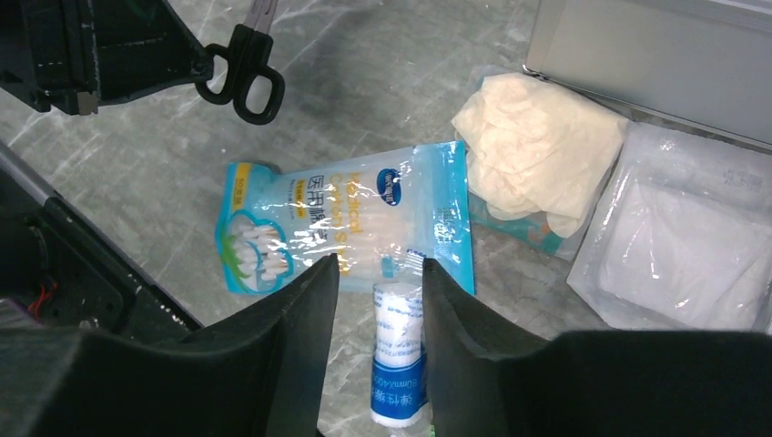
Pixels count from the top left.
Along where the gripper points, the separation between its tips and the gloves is 9 cm.
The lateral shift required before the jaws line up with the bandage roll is 1 cm to the right.
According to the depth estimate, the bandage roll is 22 cm from the camera.
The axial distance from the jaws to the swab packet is 8 cm.
